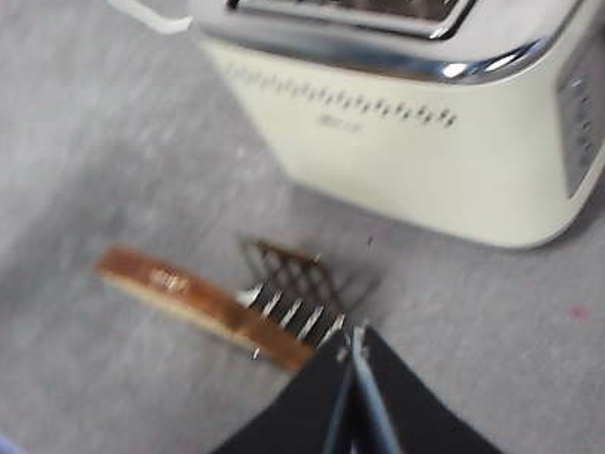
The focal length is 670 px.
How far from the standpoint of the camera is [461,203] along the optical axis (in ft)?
1.39

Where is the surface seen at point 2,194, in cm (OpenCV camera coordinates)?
(-30.6, -3.4, 71.7)

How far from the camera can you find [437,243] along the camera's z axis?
0.49 metres

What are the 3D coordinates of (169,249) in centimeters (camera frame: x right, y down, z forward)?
(-11.4, 1.9, 58.7)

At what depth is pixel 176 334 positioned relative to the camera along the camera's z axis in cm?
53.2

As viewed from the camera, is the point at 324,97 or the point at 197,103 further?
the point at 197,103

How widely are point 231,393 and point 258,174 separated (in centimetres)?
20.2

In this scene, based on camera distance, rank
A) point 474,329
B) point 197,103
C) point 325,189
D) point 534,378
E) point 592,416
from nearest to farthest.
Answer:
point 592,416, point 534,378, point 474,329, point 325,189, point 197,103

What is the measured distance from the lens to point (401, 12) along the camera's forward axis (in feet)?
1.21

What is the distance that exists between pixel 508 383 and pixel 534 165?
0.452ft

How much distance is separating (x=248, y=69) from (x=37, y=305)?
0.31 m

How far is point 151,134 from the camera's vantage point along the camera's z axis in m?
0.69

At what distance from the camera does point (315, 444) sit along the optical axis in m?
0.09

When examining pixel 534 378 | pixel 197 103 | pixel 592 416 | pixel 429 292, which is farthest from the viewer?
pixel 197 103

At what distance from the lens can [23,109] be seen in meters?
0.80

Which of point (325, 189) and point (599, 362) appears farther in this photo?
point (325, 189)

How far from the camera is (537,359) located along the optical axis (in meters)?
0.41

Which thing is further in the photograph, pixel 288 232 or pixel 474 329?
pixel 288 232

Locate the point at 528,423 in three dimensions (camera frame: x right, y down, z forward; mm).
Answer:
(135, 118, 395)

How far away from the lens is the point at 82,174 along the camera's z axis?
27.14 inches

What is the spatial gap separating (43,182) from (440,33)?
19.47 inches

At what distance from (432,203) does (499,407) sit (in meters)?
0.14

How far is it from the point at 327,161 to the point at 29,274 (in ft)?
1.04
